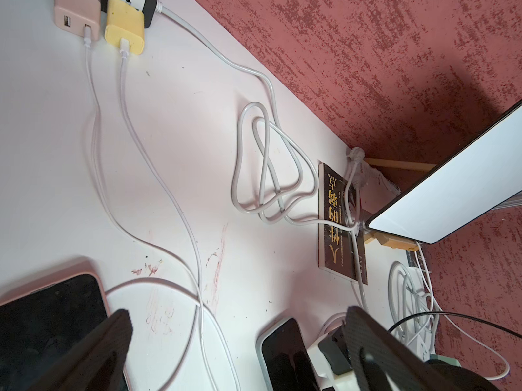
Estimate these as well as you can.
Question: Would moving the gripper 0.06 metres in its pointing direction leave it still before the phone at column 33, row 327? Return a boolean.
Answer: false

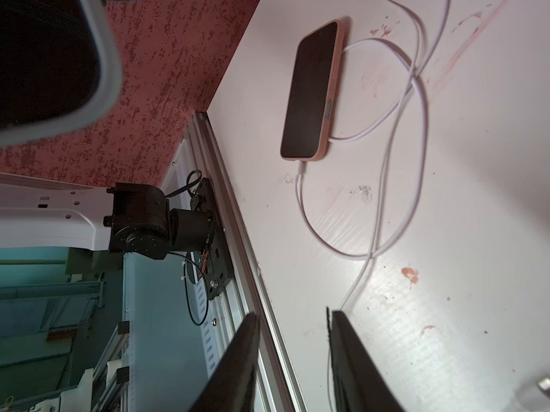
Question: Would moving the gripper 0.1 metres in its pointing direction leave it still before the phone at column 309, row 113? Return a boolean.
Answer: true

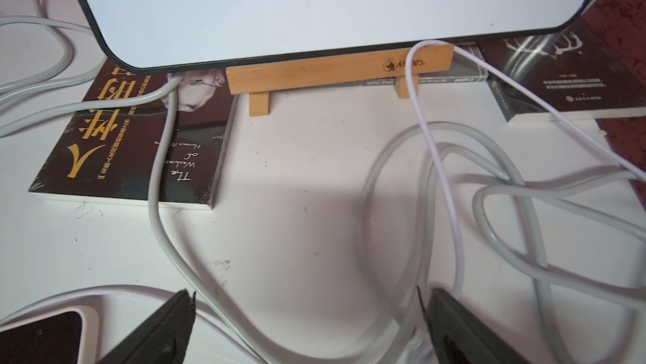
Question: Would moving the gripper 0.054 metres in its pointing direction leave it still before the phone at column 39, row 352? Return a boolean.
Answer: false

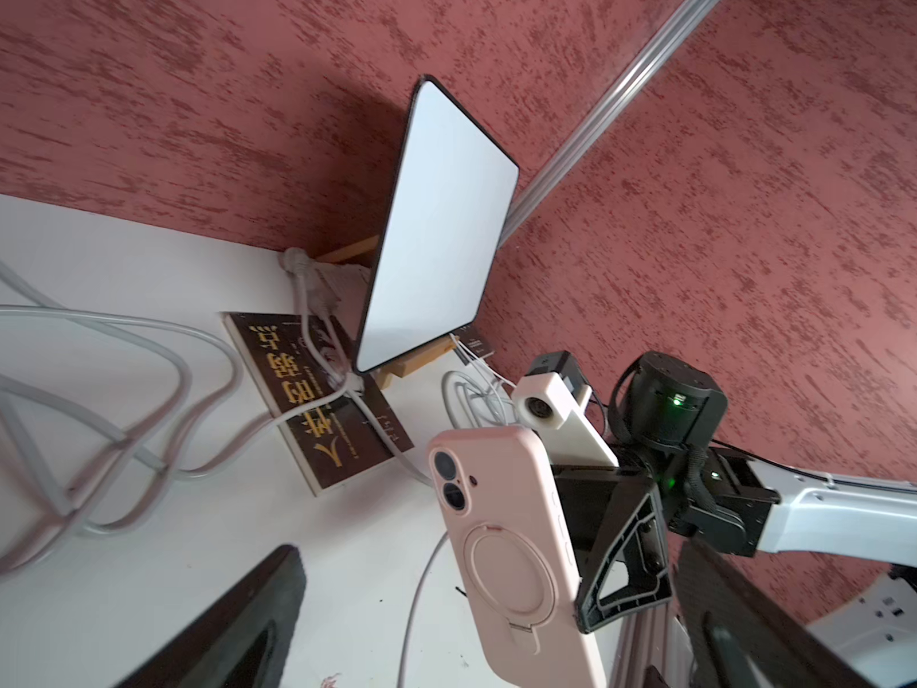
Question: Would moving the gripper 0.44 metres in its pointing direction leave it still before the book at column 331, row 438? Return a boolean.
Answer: false

